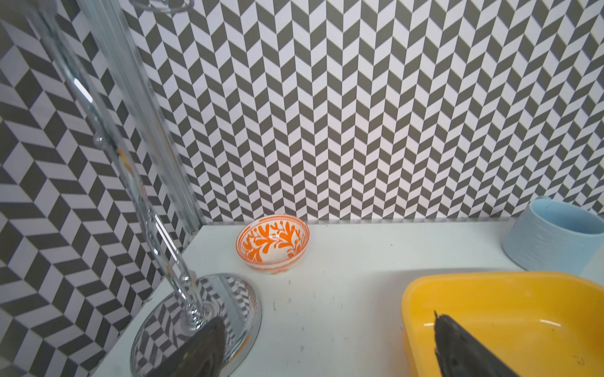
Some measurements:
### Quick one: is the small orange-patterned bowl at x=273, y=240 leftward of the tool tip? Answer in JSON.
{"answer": true}

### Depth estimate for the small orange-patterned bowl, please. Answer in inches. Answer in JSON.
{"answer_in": 15.2}

